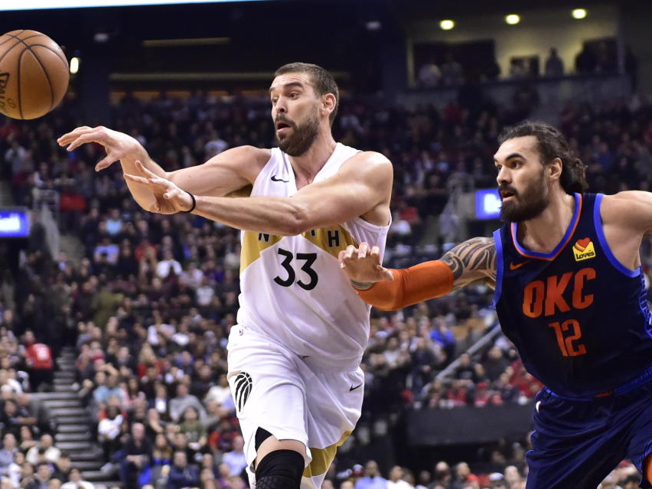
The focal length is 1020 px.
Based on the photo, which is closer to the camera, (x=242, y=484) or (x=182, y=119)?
(x=242, y=484)

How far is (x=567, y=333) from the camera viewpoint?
15.7 ft

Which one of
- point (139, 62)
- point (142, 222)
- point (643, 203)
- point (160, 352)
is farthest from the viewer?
point (139, 62)

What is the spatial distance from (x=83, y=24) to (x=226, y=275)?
38.3ft

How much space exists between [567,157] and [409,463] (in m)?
9.87

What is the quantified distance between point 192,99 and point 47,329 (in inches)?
411

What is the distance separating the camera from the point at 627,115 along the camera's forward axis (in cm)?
2403

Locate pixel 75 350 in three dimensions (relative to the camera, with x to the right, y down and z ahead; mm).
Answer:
(-4156, 1764, 16933)

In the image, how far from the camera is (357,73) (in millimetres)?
28373

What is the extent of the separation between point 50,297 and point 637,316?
1379cm

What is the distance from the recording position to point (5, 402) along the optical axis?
13.5m

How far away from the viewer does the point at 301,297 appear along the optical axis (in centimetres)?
521

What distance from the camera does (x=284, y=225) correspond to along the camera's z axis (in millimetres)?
4787

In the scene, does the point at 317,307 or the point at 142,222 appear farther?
the point at 142,222

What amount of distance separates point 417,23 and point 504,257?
24056mm

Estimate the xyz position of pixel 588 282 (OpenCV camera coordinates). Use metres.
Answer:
(1.21, 0.18, 4.73)

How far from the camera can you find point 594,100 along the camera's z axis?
2535 centimetres

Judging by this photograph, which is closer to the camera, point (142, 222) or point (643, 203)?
point (643, 203)

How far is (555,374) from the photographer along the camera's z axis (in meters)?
4.90

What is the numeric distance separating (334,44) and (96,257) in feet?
39.8

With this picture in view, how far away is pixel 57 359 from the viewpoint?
16.7 meters

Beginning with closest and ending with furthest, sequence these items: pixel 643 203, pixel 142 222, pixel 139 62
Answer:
pixel 643 203
pixel 142 222
pixel 139 62

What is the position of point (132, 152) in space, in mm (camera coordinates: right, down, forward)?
(-998, -473, 5257)
